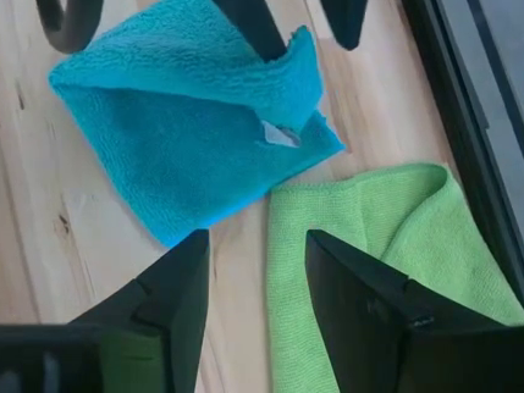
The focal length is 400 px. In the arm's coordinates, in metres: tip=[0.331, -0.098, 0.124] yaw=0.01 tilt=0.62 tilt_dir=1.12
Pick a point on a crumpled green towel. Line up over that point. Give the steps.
Crumpled green towel: at (435, 245)
Spot straight below the gripper: (167, 247)
Gap right in the picture ≈ 0.199 m
Gap up in the picture ≈ 0.002 m
Picture right, in the arm's axes = (cos(yaw), sin(yaw)) = (cos(0.01), sin(0.01)) = (1.000, 0.010)
Picture up, in the arm's axes = (-sin(yaw), cos(yaw)) = (-0.010, 1.000)
Move = gap right × picture right + gap up × picture up = 0.199 × (1.000, 0.010) + 0.002 × (-0.010, 1.000) = (0.199, 0.004) m
Goal = tip + move = (0.331, -0.098) + (0.199, 0.004) = (0.530, -0.094) m
Length of the move = √(0.199² + 0.004²) = 0.199 m
Lined up before the move (within 0.02 m)? 0.199 ≥ 0.02, so no
